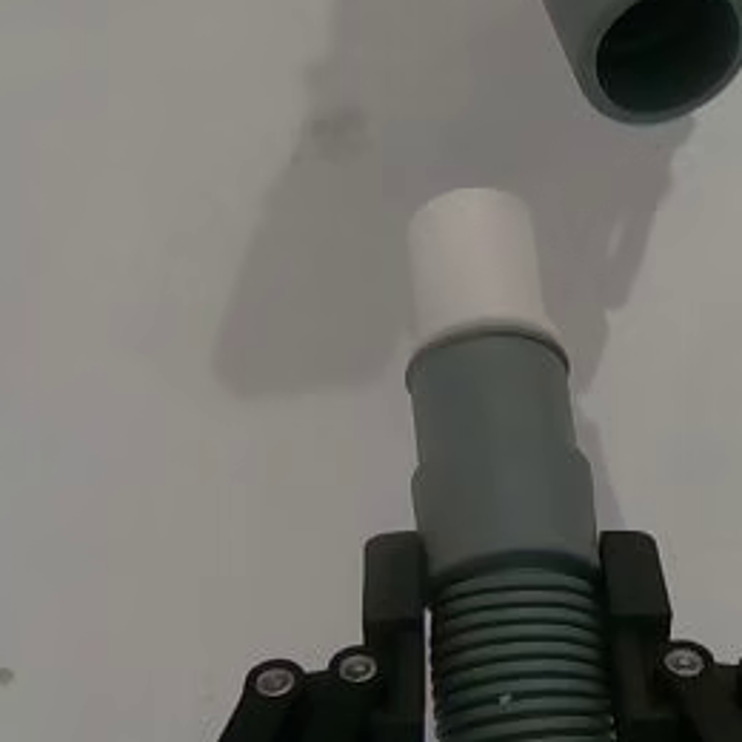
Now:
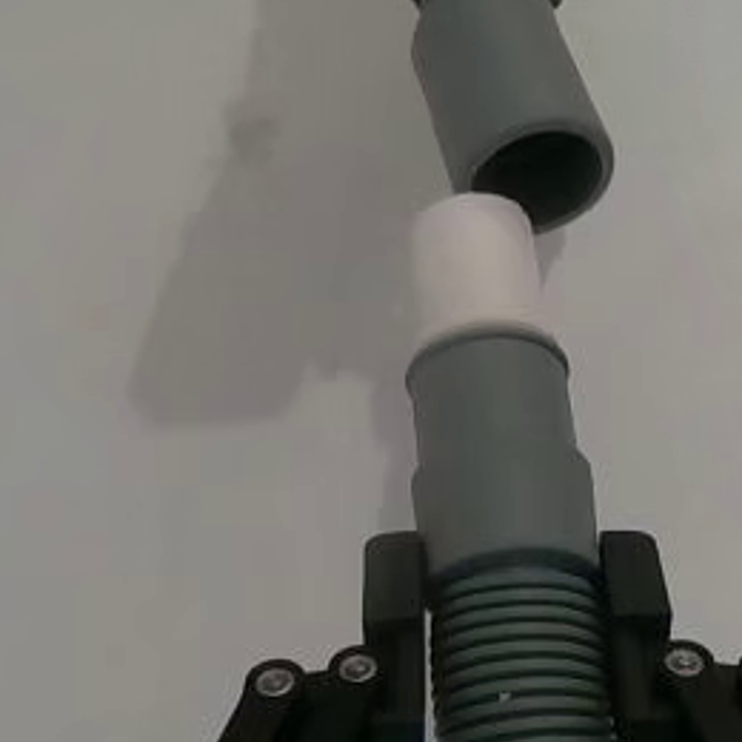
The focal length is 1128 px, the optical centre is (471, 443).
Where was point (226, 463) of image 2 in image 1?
[316, 456]
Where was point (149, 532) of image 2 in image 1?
[233, 534]
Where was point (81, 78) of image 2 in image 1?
[150, 63]
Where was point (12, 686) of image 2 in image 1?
[87, 706]
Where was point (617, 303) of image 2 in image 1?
out of view
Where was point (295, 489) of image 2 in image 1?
[393, 480]
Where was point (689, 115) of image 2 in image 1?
out of view
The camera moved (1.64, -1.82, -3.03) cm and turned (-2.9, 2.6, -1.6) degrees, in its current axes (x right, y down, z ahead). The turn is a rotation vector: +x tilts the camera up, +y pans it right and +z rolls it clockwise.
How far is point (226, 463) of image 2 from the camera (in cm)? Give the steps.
In image 1: (316, 456)
Lens distortion: small
Without the rotation = (316, 456) rotated by (2.9, -2.6, 1.6) degrees = (264, 394)
Parallax in y = 394 - 463 = -69 px
Pixels from centre = 394 - 443 = -49 px
Depth = (focal length × move down - pixels from centre × move ahead) / parallax = (1128 × (-1.82) - (-49) × (-3.03)) / (-69) = (-2052.96 - 148.47) / (-69) = -2201.43 / (-69) = 31.9 cm
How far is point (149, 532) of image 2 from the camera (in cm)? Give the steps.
In image 1: (233, 534)
Lens distortion: small
Without the rotation = (233, 534) rotated by (2.9, -2.6, 1.6) degrees = (178, 470)
Parallax in y = 470 - 532 = -62 px
Pixels from centre = 470 - 443 = 27 px
Depth = (focal length × move down - pixels from centre × move ahead) / parallax = (1128 × (-1.82) - 27 × (-3.03)) / (-62) = (-2052.96 - (-81.81)) / (-62) = -1971.15 / (-62) = 31.8 cm
